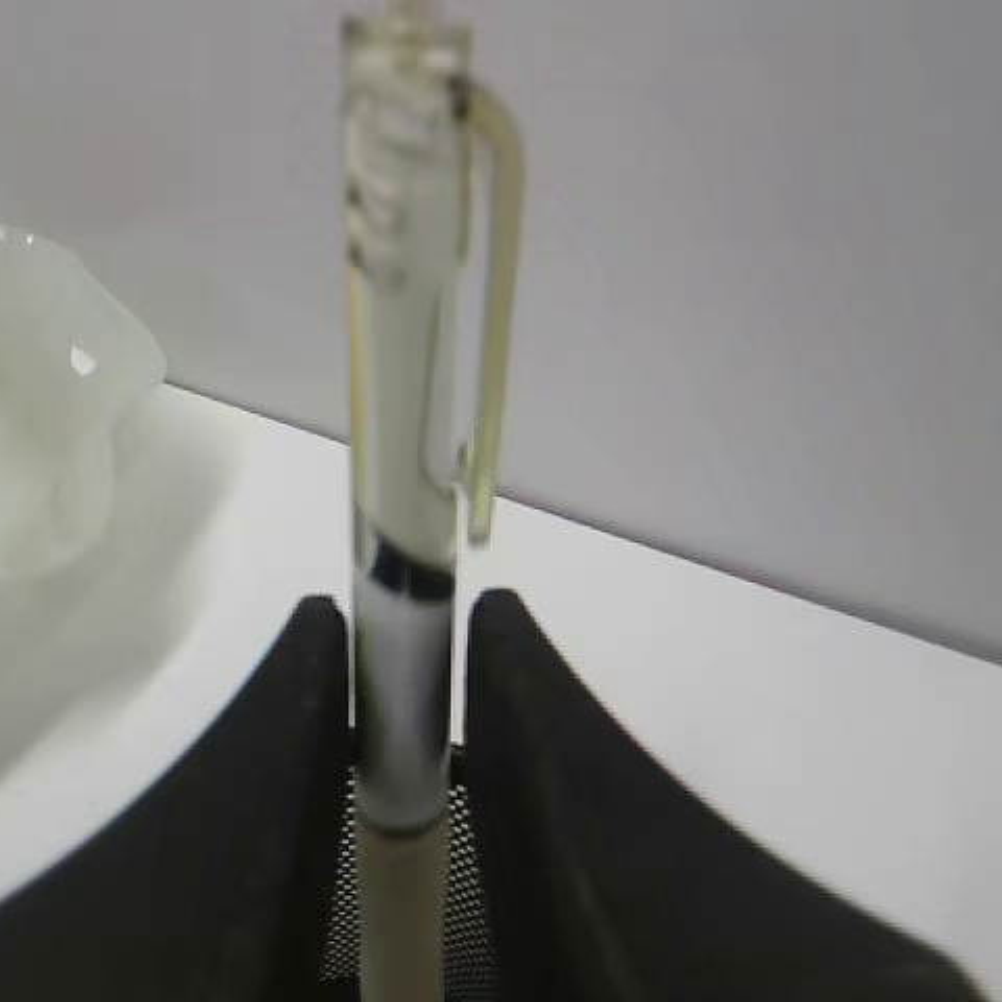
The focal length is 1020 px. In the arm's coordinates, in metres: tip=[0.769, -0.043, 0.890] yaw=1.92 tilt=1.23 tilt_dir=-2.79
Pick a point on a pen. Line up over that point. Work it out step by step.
Pen: pixel (410, 525)
Where the gripper would land: (412, 677)
Error right in the image ≈ 0.000 m
Error up in the image ≈ 0.000 m
Image right, in the arm's axes = (cos(yaw), sin(yaw)) = (cos(1.92), sin(1.92)) = (-0.342, 0.940)
Image up, in the arm's axes = (-sin(yaw), cos(yaw)) = (-0.940, -0.342)
Move = error right × image right + error up × image up = 0.000 × (-0.342, 0.940) + 0.000 × (-0.940, -0.342) = (0.000, 0.000) m
Goal = tip + move = (0.769, -0.043) + (0.000, 0.000) = (0.769, -0.043) m
Distance to move = √(0.000² + 0.000²) = 0.000 m
Lined up to begin with (within 0.02 m)? 0.000 < 0.02, so yes
